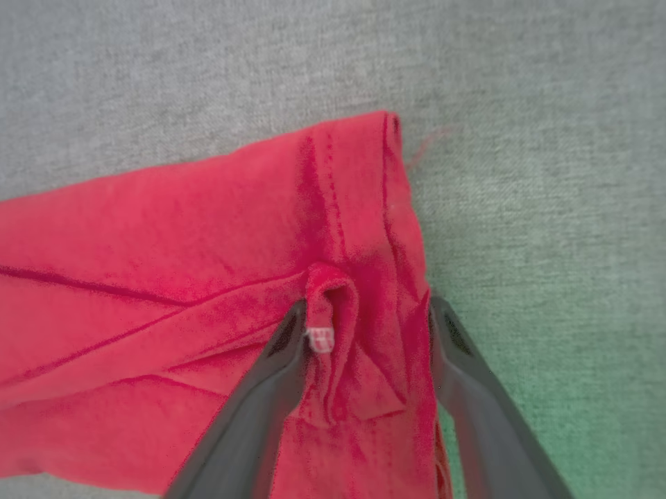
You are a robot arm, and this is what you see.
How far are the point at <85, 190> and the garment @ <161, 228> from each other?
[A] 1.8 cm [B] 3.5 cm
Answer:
B
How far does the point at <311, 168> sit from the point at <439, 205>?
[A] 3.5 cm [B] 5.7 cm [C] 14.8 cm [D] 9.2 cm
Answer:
A
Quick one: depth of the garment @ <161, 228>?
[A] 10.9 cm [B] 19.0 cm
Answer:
A
